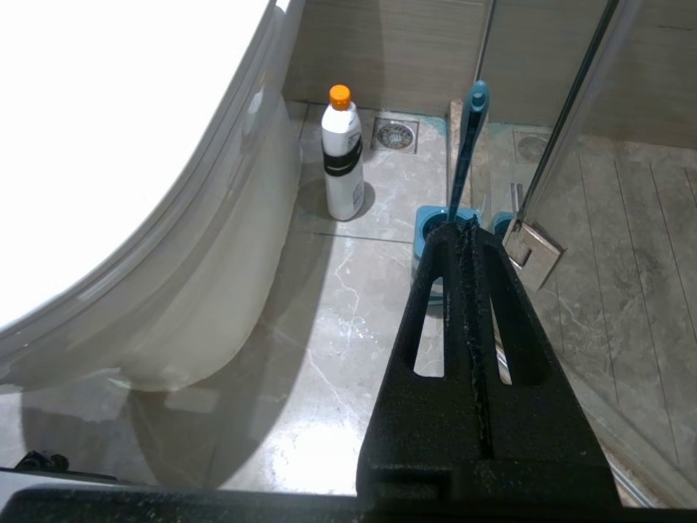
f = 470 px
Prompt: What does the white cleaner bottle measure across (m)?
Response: 0.073 m

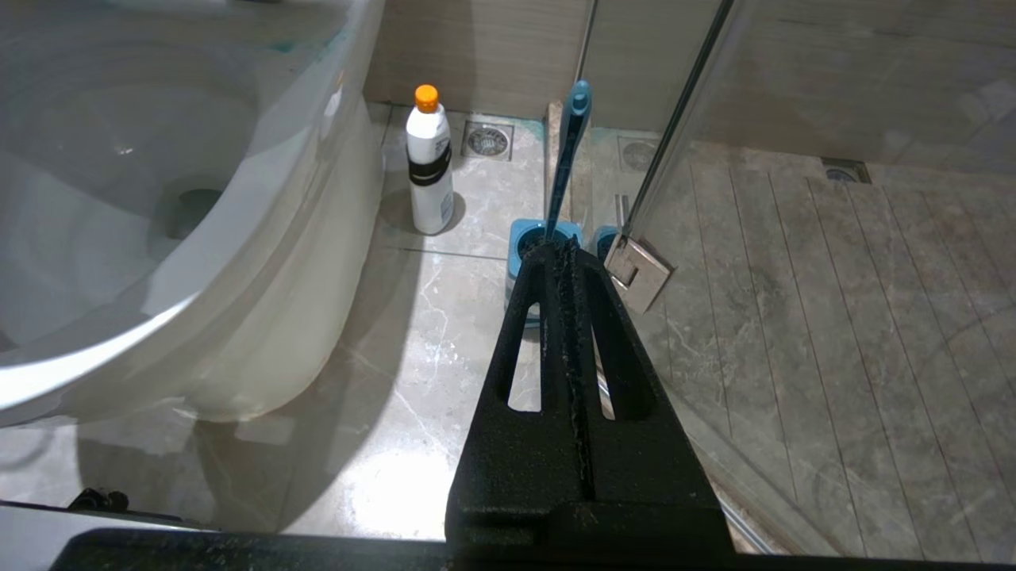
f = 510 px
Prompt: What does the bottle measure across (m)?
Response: 0.068 m

